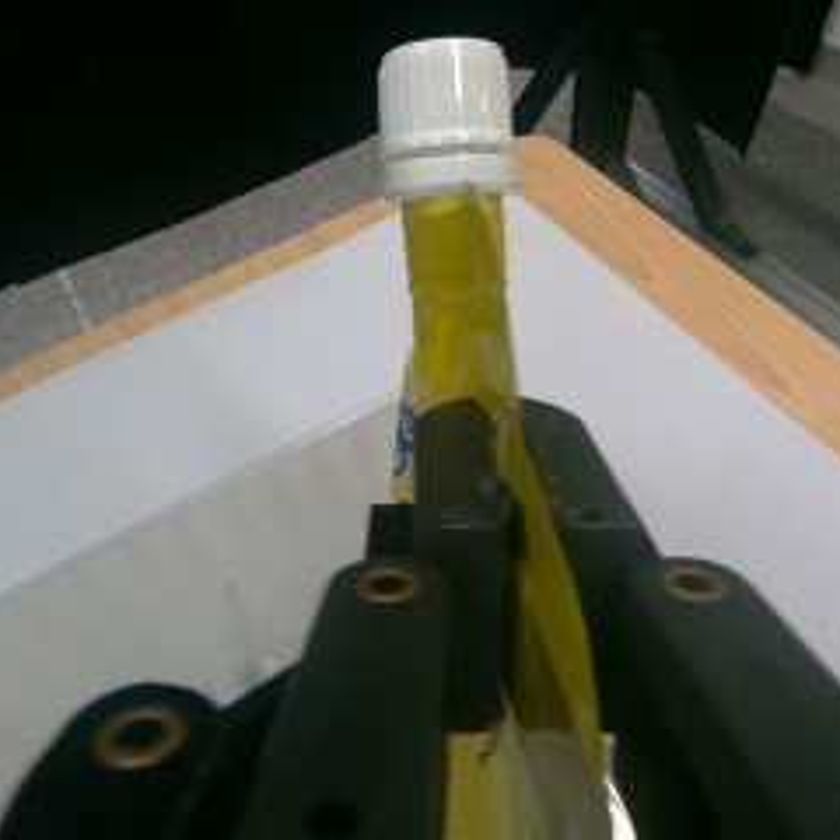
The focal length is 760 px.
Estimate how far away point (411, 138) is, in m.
0.093
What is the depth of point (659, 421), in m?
0.323
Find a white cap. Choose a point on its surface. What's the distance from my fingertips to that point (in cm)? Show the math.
Where the fingertips would meet: pixel (485, 463), depth ≈ 11.2 cm
White cap: pixel (446, 75), depth ≈ 9.3 cm
Ahead = object depth − fingertip depth = 9.3 − 11.2 = -1.9 cm
Right of the fingertips ≈ -0.6 cm
Down from the fingertips ≈ -4.9 cm
Total distance = √(ahead² + right² + down²) = √((-1.9)² + (-0.6)² + (-4.9)²) = 5.3 cm
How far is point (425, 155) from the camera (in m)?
0.094
